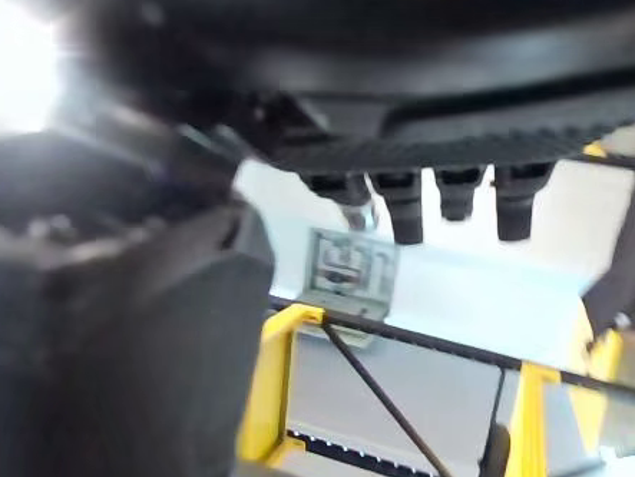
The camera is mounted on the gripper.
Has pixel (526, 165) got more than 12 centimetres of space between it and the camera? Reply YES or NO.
NO
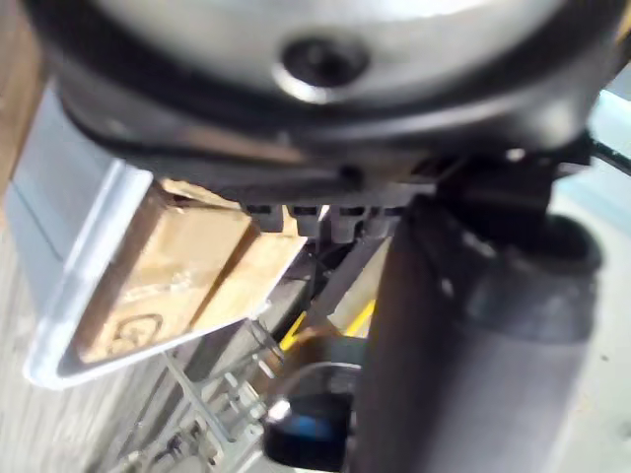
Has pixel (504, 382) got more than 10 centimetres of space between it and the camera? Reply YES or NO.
NO
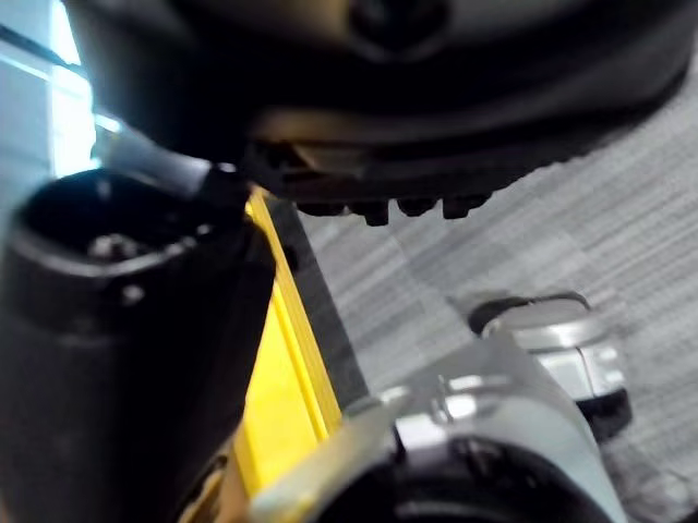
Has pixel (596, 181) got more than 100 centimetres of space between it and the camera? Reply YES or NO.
NO
